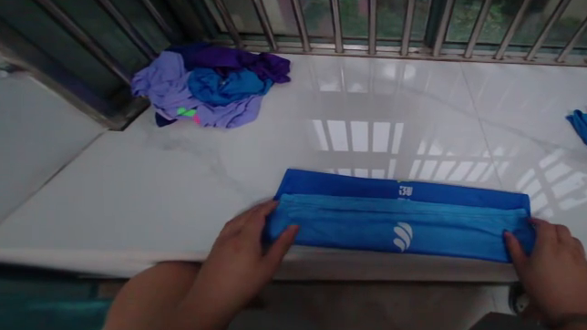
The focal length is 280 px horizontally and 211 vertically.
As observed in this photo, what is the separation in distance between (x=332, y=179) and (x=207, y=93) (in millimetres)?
384

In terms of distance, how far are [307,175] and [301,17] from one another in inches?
22.62

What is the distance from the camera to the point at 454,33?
2.930ft

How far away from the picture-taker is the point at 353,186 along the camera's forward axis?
0.535 m

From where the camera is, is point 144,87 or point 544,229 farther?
point 144,87

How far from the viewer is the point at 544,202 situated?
1.340m

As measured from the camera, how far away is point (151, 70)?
740 mm

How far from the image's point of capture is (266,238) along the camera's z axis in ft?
1.651

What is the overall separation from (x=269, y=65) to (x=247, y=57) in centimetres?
6.1

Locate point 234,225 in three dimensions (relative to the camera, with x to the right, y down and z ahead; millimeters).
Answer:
(-72, 106, 502)

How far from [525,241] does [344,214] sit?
0.296 m

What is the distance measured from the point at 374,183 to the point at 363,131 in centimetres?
84.6

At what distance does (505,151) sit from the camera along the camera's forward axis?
1.095m

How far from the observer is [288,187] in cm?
56.7

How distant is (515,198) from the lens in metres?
0.447

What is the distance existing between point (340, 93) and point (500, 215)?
2.616ft

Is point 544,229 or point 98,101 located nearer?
point 544,229

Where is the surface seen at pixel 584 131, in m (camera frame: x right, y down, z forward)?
(0.642, -0.074, 0.473)

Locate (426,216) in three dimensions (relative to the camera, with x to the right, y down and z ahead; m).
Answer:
(0.217, 0.118, 0.475)

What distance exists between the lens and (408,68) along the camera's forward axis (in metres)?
0.819
